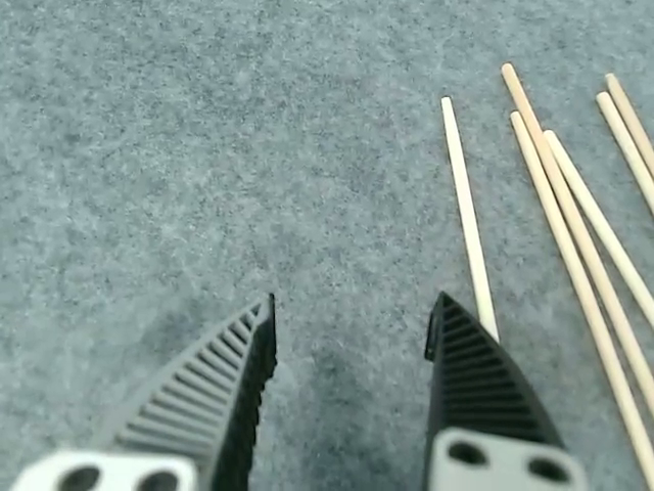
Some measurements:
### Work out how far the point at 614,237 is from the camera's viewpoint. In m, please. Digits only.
0.192

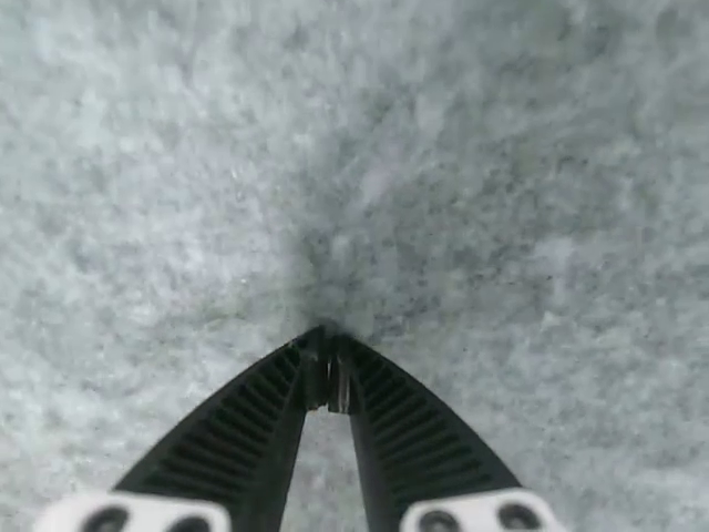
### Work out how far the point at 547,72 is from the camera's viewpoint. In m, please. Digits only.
0.092

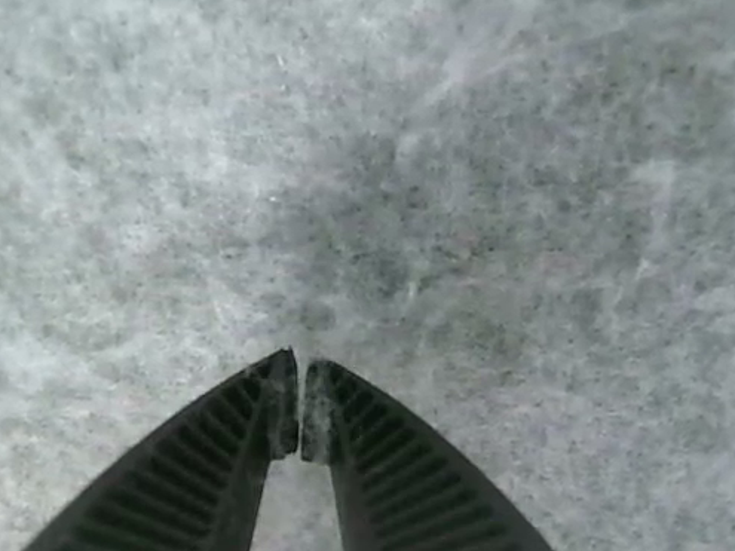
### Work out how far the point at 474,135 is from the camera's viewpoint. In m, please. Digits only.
0.119

